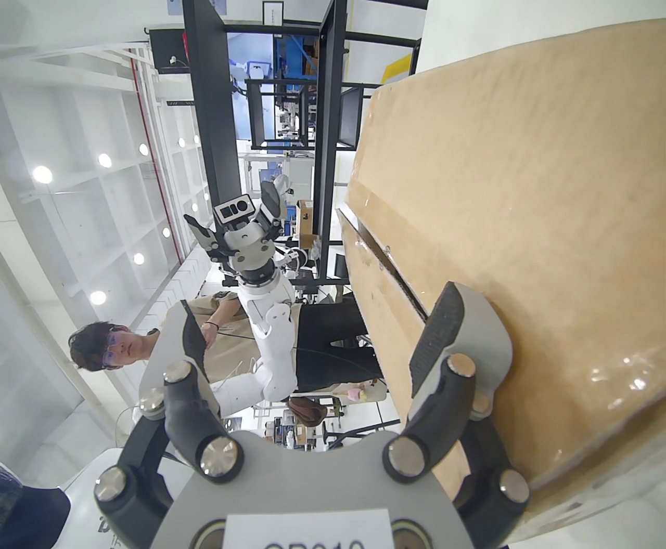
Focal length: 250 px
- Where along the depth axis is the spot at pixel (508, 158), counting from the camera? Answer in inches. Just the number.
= 3.3
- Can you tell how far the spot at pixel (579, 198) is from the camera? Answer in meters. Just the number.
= 0.063
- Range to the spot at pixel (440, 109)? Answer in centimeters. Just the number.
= 12.5
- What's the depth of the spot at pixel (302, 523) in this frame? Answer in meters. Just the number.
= 0.050
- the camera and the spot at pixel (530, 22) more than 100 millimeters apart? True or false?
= true
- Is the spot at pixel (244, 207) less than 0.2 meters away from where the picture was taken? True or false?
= false
